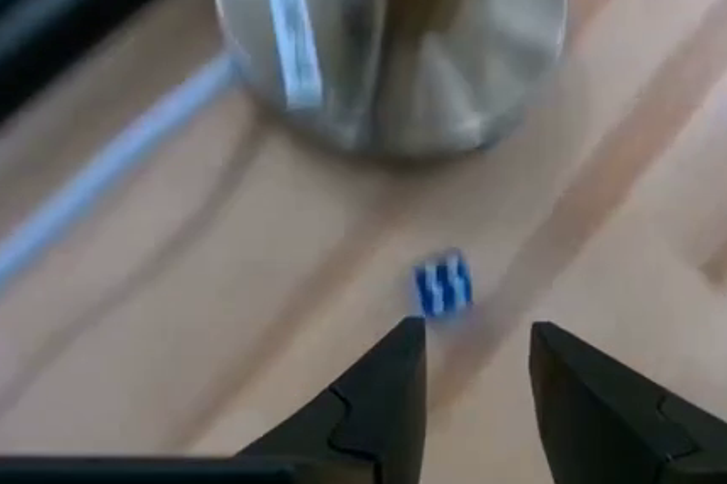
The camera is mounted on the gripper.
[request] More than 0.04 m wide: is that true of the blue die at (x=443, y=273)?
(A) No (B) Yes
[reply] A
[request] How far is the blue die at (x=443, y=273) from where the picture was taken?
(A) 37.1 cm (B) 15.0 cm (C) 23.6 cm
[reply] B
